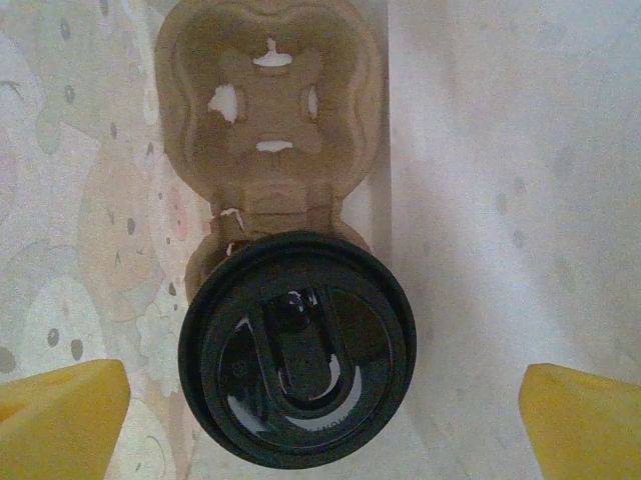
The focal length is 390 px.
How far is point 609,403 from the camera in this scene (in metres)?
0.071

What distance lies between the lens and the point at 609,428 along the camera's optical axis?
0.219 ft

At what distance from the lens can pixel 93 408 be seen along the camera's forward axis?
0.081 metres

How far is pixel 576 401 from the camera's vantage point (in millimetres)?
75

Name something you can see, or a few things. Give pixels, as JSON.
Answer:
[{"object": "cardboard carrier", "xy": [268, 110]}]

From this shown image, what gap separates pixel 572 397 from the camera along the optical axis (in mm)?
76

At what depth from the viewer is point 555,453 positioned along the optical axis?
82 mm

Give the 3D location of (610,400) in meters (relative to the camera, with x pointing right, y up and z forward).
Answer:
(0.054, -0.030, 0.072)

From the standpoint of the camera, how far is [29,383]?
7.8 centimetres

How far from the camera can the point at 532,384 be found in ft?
0.295
